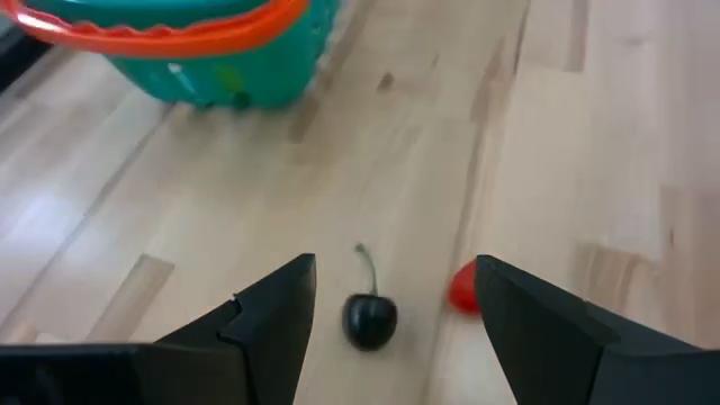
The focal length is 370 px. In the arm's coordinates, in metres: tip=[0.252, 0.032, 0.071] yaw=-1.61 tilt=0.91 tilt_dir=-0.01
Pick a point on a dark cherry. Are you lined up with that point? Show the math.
Dark cherry: pixel (369, 318)
Spot straight below the gripper: (391, 323)
Offset right in the picture ~ -0.010 m
Offset up in the picture ~ 0.001 m
Picture right, in the arm's axes = (cos(yaw), sin(yaw)) = (cos(-1.61), sin(-1.61)) = (-0.039, -0.999)
Picture up, in the arm's axes = (-sin(yaw), cos(yaw)) = (0.999, -0.039)
Move = offset right * picture right + offset up * picture up = -0.010 * (-0.039, -0.999) + 0.001 * (0.999, -0.039) = (0.001, 0.010) m
Target = tip + move = (0.252, 0.032) + (0.001, 0.010) = (0.253, 0.042) m
Distance to move = sqrt(0.001**2 + 0.010**2) = 0.010 m
Lined up (within 0.02 m)? 0.010 < 0.02, so yes
